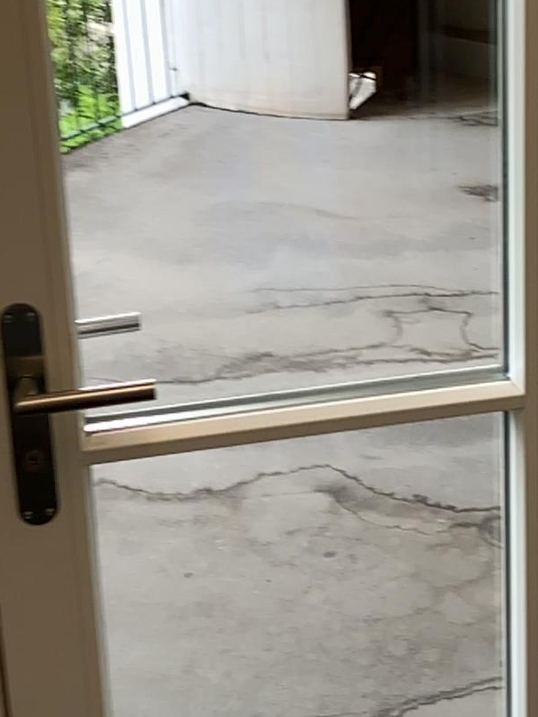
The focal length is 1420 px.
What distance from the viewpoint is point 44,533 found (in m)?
1.48

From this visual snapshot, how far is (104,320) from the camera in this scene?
4122 mm

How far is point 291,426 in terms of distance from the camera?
1.43m

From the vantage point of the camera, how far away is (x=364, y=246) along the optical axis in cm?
417

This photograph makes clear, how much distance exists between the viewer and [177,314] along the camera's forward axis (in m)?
4.16

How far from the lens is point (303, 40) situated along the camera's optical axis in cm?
394

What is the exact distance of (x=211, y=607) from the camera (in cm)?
284

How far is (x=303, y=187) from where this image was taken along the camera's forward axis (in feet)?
13.4

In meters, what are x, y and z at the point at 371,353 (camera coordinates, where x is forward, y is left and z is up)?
(3.98, -0.28, 0.01)

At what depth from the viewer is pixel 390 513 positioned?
10.3 ft

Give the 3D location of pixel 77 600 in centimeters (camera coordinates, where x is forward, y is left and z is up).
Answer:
(153, 20, -25)
